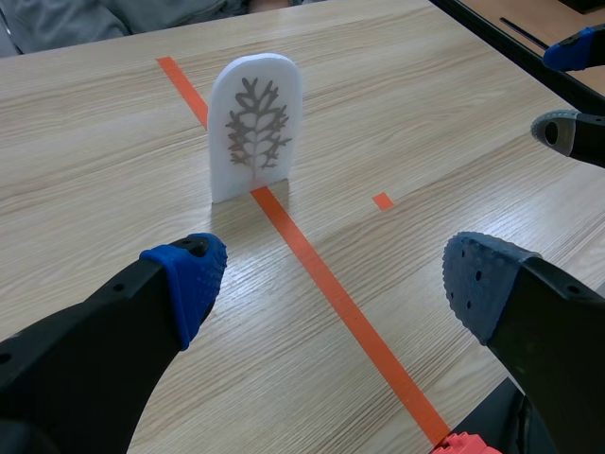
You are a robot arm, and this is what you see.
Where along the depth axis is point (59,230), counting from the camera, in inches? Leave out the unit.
13.3
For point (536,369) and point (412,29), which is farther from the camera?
point (412,29)
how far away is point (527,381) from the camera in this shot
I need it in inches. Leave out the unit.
3.6
